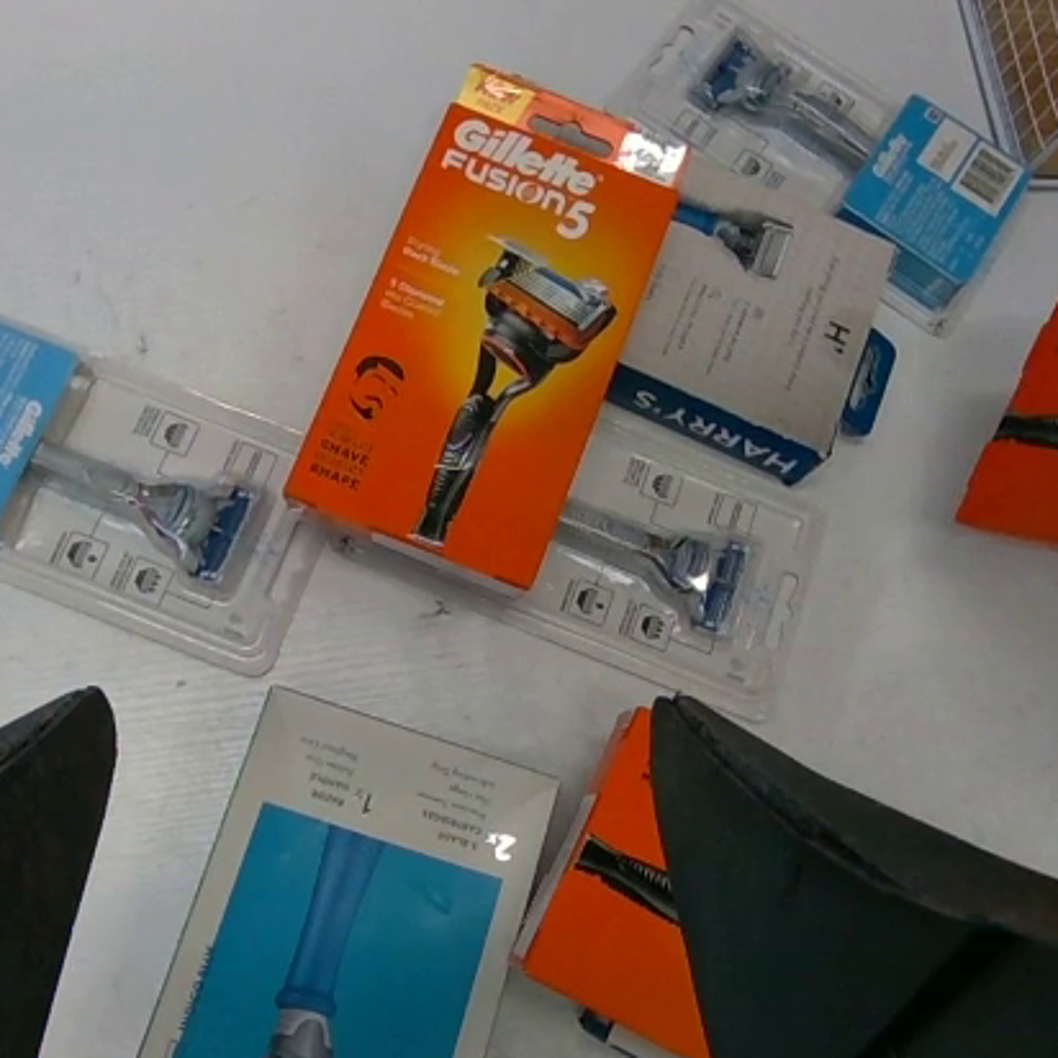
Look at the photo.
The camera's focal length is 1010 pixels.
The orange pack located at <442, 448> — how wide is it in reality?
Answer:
Around 3.8 in across.
